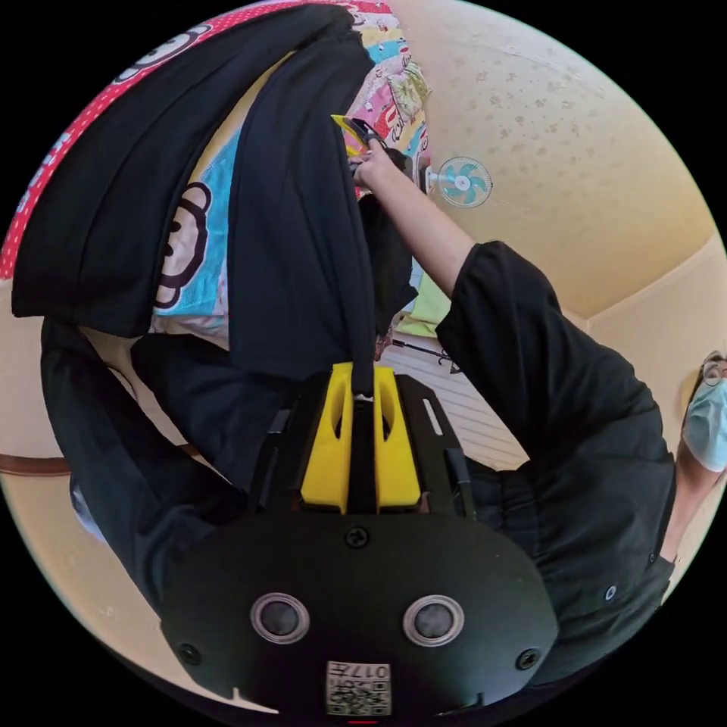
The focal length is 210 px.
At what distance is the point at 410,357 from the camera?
246.2 cm

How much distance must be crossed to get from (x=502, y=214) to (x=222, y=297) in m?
2.13

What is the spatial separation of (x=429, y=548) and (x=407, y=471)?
0.03m

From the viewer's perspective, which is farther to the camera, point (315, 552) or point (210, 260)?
point (210, 260)

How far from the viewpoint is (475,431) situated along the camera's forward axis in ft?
7.22

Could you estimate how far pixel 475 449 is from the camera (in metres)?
2.20

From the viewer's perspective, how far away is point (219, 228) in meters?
0.26

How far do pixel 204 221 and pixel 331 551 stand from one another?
42.7 cm

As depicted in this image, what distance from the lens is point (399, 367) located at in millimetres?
2465

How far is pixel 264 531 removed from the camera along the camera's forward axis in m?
0.04

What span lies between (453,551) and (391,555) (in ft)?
0.06

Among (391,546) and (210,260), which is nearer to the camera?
(391,546)

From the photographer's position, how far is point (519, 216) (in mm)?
1229

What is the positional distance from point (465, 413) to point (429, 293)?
138.0 centimetres

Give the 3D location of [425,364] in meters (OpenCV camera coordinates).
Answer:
(0.663, -0.082, 2.386)

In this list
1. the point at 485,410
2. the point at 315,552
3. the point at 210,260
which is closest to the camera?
the point at 315,552

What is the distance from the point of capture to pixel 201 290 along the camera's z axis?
26.2 cm

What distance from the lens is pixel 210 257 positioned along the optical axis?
26.2cm

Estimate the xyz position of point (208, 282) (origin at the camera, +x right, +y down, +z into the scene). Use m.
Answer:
(-0.262, -0.147, 0.272)

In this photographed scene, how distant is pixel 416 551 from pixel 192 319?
0.42 m

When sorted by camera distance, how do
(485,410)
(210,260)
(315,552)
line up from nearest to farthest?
(315,552) → (210,260) → (485,410)

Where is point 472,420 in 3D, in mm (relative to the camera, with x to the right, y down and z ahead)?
(1189, 555, 2206)
